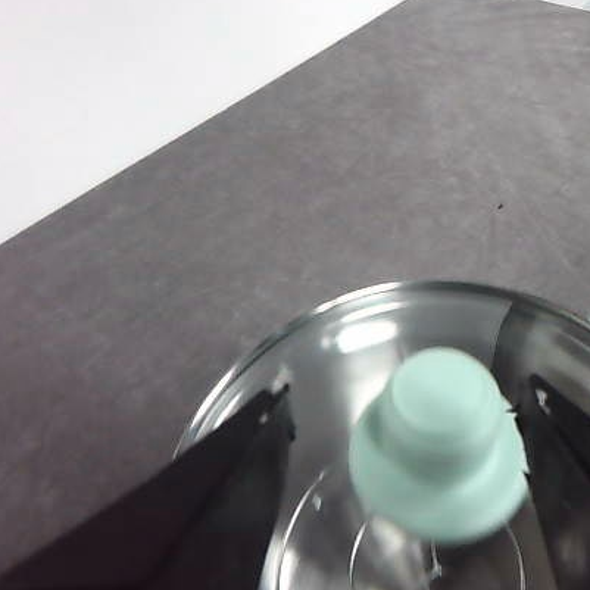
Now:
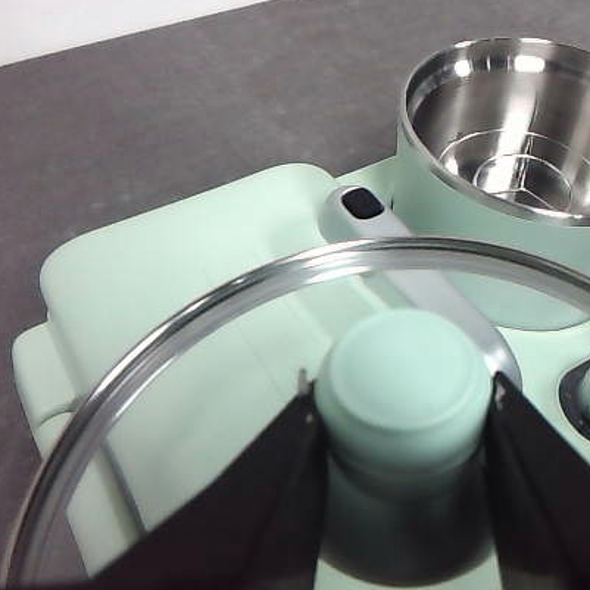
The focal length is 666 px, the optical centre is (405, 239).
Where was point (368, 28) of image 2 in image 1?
[144, 247]
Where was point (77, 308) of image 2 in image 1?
out of view
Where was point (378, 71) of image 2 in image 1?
[172, 312]
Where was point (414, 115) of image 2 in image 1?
hidden
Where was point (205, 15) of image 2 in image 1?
out of view
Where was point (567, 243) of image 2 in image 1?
out of view
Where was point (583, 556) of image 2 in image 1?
on the gripper
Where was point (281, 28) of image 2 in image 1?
[17, 290]
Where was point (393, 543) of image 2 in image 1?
moved
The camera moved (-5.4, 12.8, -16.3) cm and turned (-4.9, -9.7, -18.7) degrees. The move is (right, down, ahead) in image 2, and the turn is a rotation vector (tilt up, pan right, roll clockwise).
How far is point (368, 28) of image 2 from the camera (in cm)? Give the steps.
Same point in image 1: (144, 247)
Lens distortion: small
Corrected for the turn = (144, 247) rotated by (4.9, 9.7, 18.7) degrees = (283, 129)
Parallax in y = 129 - 28 = 101 px
Pixels from centre = 129 - 239 = -110 px
Depth = (focal length * move down - pixels from centre * move ahead) / parallax = (666 * 12.8 - (-110) * (-16.3)) / 101 = (8524.8 - 1793) / 101 = 6731.8 / 101 = 66.7 cm
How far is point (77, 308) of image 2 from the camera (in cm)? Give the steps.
Same point in image 1: out of view, so can't triangulate
Depth: about 31.9 cm
